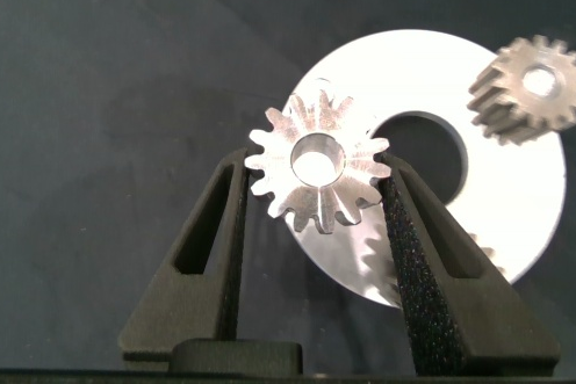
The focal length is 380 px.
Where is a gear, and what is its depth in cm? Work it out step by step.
Position in the image: (528, 88)
Edge pixels: (515, 39), (544, 132)
Span in pixels = √((544 − 515)² + (132 − 39)²) = 97 px
Real span ≈ 4.3 cm
Depth = focal length × real span / span in pixels = 380 × 4.3 / 97 = 16.8 cm
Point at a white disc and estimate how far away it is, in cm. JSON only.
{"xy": [407, 71], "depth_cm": 18.9}
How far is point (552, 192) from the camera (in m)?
0.177
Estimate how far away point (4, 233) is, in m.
0.191
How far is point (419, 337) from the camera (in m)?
0.086
